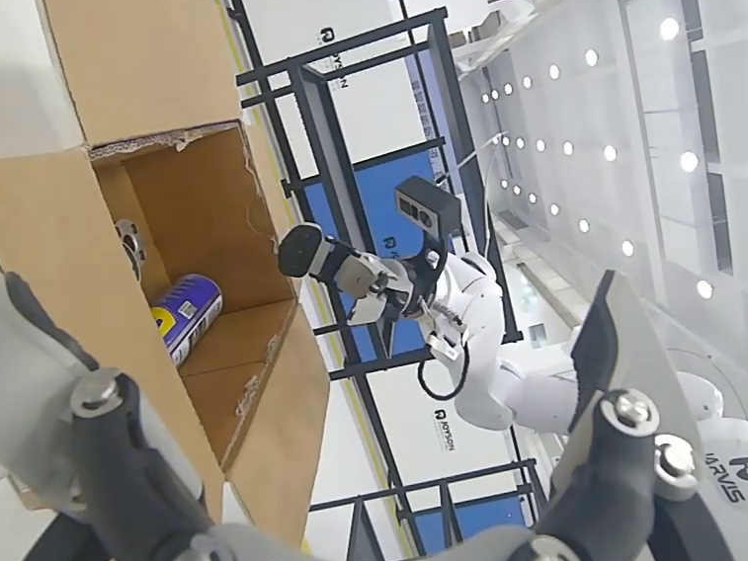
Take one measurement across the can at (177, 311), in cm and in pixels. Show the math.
Actual size ≈ 6.1 cm
Edges: (160, 298), (205, 331)
Apparent size = √((205 − 160)² + (331 − 298)²) = 56 px
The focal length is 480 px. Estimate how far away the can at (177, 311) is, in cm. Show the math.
Depth = focal length × actual size ÷ apparent size = 480 × 6.1 ÷ 56 = 52.3 cm
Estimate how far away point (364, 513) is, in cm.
184.4
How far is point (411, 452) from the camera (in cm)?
371.0
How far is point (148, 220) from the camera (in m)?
0.586
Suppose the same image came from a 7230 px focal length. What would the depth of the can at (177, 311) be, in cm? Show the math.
Depth = focal length × actual size ÷ apparent size = 7230 × 6.1 ÷ 56 = 787.6 cm
